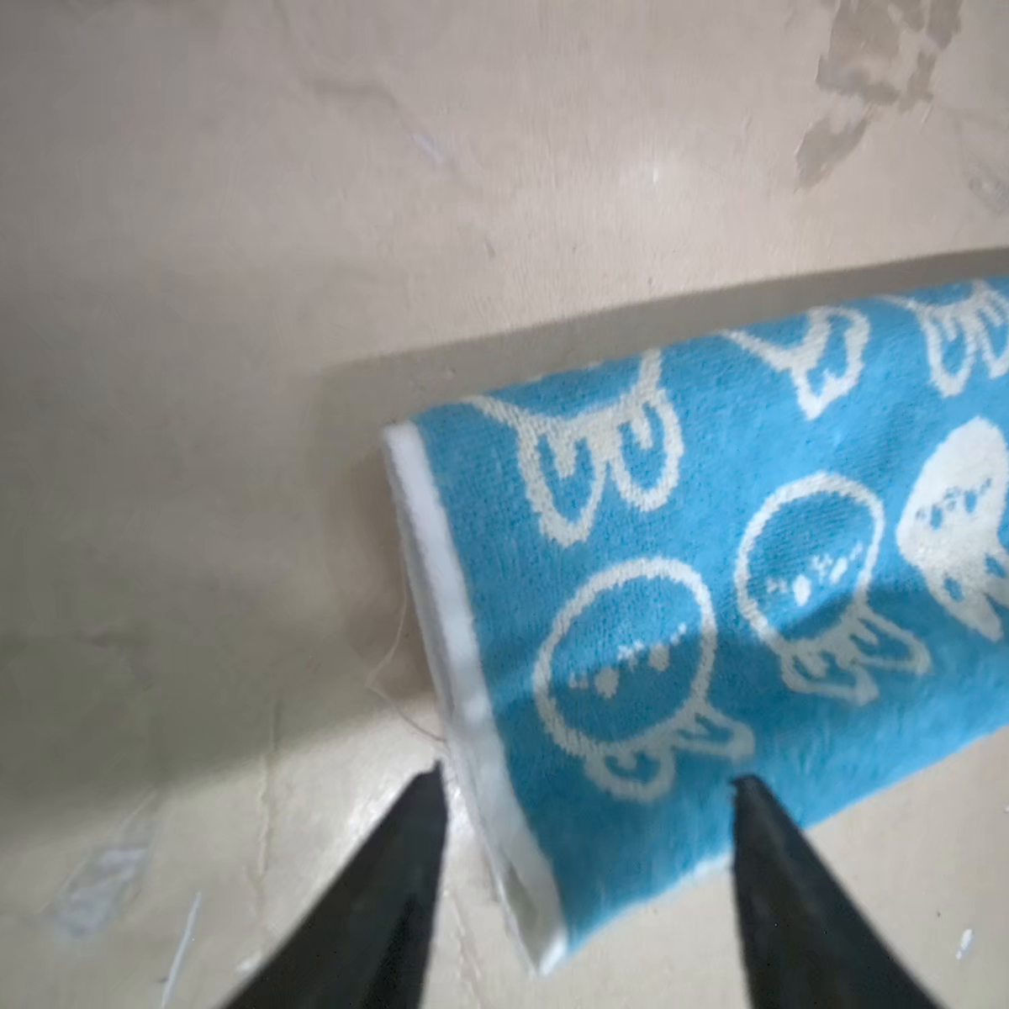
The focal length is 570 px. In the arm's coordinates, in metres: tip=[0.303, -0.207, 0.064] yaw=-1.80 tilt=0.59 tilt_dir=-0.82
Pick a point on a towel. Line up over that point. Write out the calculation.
Towel: pixel (779, 552)
Where the gripper would land: (532, 739)
Gap right in the image ~ 0.068 m
Gap up in the image ~ 0.035 m
Image right, in the arm's axes = (cos(yaw), sin(yaw)) = (cos(-1.80), sin(-1.80)) = (-0.227, -0.974)
Image up, in the arm's axes = (-sin(yaw), cos(yaw)) = (0.974, -0.227)
Move = gap right * image right + gap up * image up = 0.068 * (-0.227, -0.974) + 0.035 * (0.974, -0.227) = (0.019, -0.074) m
Target = tip + move = (0.303, -0.207) + (0.019, -0.074) = (0.322, -0.281) m
Distance to move = sqrt(0.019**2 + (-0.074)**2) = 0.076 m
Lined up to begin with (within 0.02 m)? 0.076 >= 0.02, so no
